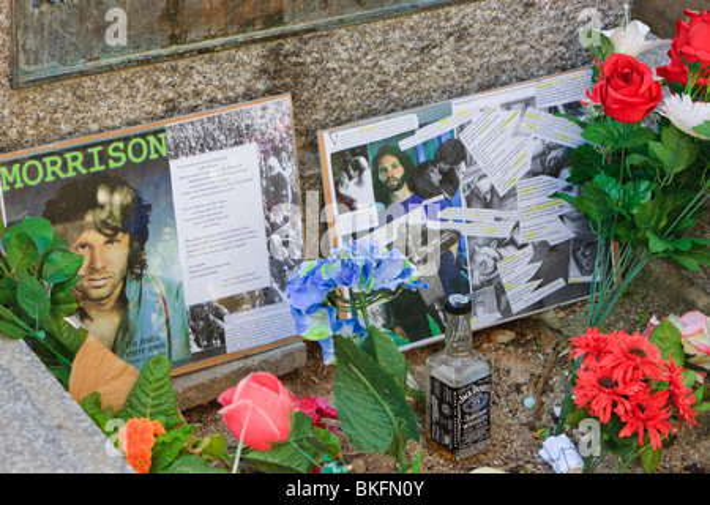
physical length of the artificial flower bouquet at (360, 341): 1.0 ft.
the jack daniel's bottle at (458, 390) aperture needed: 0.3 ft.
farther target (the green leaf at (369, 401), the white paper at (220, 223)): The white paper.
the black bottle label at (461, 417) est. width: 0.3 ft.
